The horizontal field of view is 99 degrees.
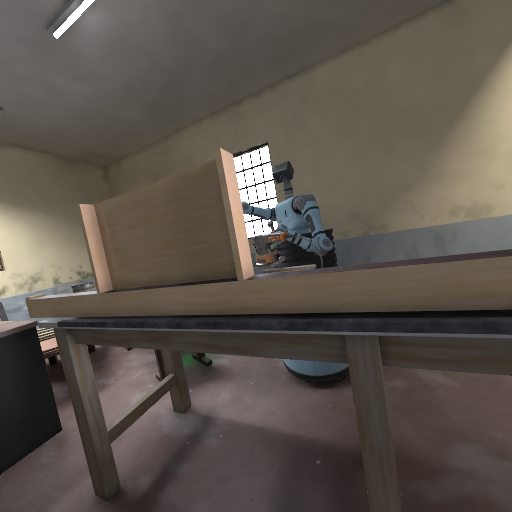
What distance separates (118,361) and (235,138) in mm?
3002

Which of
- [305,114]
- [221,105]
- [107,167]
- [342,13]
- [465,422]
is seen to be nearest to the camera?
[465,422]

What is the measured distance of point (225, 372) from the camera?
5.610 feet

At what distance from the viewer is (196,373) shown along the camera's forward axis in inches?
69.55

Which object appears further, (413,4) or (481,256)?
(413,4)

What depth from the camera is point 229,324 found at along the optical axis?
511 mm

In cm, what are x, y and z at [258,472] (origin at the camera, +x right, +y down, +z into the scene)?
(1.1, 92.4, 93.6)

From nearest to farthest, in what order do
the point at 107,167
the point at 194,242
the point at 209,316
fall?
the point at 209,316
the point at 194,242
the point at 107,167

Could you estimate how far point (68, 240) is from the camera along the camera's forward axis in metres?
3.444

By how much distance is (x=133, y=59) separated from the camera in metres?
2.020

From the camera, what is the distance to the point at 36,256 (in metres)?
3.077

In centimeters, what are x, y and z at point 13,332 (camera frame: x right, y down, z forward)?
(-137.9, 43.5, 124.8)

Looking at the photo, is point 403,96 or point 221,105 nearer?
point 403,96

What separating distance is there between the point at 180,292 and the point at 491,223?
2883mm

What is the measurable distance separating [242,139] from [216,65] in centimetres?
83.6

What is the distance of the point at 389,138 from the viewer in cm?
230.9

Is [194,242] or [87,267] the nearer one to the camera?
[194,242]

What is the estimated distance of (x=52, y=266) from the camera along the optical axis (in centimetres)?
322.4

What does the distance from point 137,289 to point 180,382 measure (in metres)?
0.927

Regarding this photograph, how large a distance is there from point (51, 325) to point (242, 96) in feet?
10.115

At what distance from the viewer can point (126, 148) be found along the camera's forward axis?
358.1cm

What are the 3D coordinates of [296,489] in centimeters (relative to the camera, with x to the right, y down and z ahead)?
(15.7, 90.4, 85.0)

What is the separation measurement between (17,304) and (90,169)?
240.1cm
